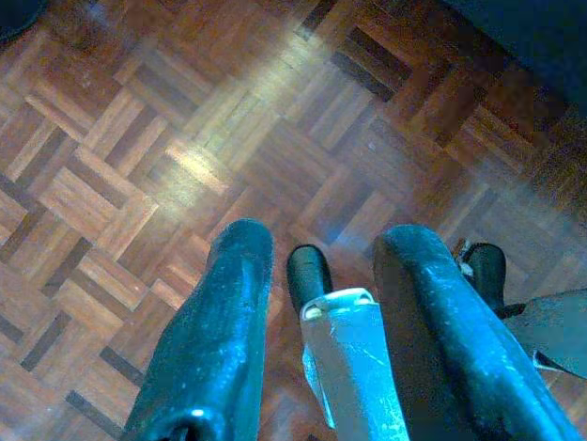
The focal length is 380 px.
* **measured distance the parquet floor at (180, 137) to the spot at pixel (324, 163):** 256 mm
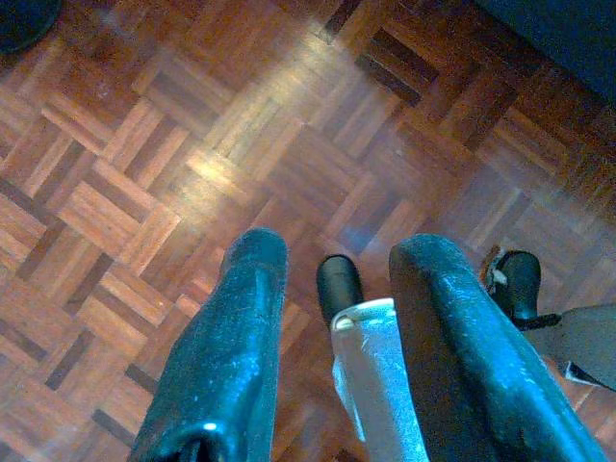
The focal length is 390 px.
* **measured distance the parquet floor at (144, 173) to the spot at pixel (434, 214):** 497 mm
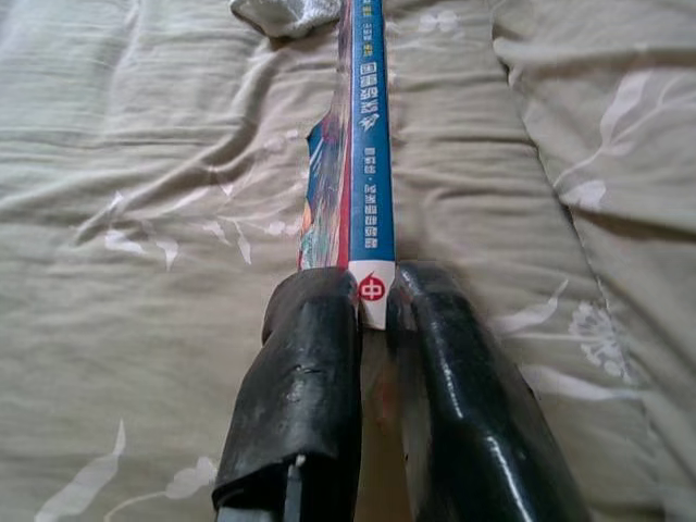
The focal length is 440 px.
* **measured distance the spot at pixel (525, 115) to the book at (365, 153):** 304 mm
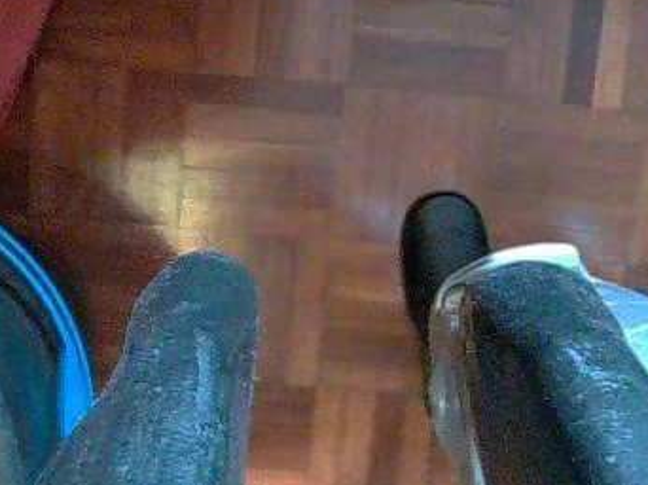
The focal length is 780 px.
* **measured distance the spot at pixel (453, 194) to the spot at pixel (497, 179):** 40 mm
